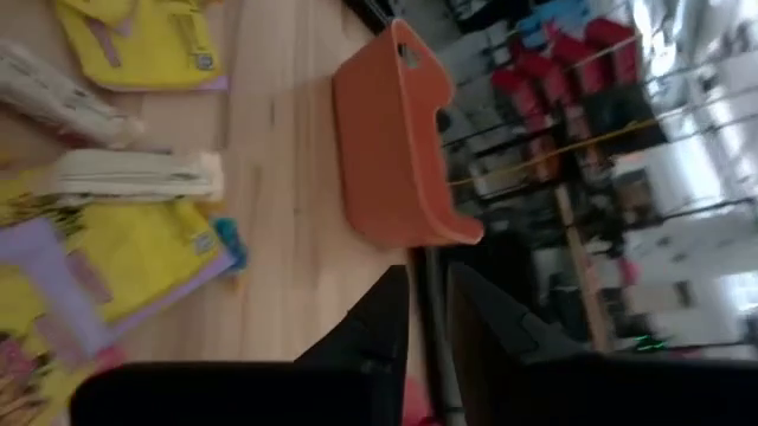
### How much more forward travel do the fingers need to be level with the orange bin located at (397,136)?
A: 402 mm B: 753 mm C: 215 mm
C

